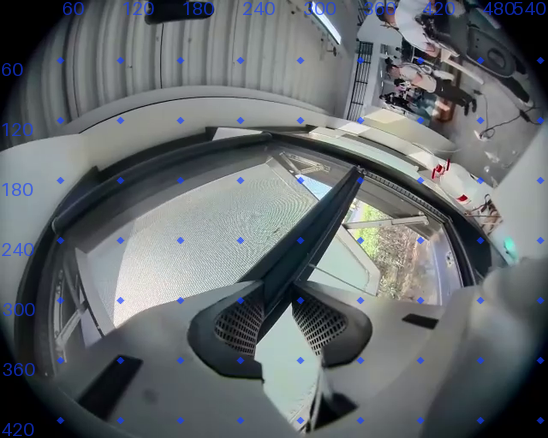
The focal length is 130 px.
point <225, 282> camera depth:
29.7cm.
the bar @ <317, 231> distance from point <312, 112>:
263.3cm.
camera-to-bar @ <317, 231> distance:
14.6cm.
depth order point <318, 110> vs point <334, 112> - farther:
Point <334, 112>.
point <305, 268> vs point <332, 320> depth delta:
6.1cm.
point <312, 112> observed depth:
187.1cm.
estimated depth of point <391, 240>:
151.1cm.
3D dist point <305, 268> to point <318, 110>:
317.0cm.
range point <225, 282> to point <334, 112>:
451.6cm.
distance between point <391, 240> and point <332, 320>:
221.4cm.
